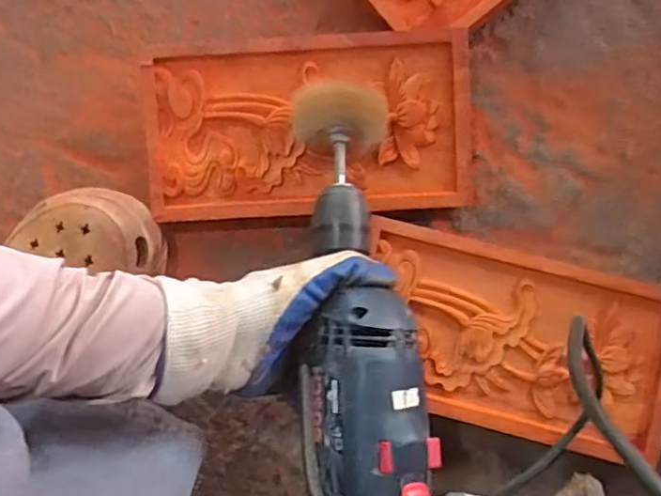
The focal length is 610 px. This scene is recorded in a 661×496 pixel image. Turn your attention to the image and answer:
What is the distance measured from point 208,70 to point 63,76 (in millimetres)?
147

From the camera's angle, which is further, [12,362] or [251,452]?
[251,452]

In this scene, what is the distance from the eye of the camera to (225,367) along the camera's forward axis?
346 mm

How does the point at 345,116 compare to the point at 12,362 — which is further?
the point at 345,116

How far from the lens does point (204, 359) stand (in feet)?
1.073

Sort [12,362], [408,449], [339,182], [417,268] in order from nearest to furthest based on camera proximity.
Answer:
[12,362], [408,449], [339,182], [417,268]

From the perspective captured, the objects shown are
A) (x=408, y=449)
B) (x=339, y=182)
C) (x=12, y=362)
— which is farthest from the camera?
(x=339, y=182)

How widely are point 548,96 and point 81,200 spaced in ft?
1.236

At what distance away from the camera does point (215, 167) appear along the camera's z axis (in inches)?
18.66

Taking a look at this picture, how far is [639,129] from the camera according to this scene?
1.622ft

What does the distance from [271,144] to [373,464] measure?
0.249 m

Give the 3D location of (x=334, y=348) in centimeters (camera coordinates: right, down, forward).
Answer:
(0.3, 6.0, 36.4)

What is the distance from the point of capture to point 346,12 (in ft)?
1.695

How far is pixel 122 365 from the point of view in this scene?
30.9 cm

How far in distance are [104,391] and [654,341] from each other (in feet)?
1.280

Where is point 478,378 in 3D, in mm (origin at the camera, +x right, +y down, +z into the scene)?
(113, 99, 465)

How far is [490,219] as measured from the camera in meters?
0.495

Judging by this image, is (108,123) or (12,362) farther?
(108,123)

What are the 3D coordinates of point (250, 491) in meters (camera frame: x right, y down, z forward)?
(-0.064, 0.194, 0.483)

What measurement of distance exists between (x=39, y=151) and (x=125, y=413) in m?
0.261

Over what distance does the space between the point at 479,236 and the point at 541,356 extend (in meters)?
0.104

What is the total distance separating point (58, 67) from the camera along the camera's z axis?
520 millimetres

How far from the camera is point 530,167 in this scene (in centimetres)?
49.6
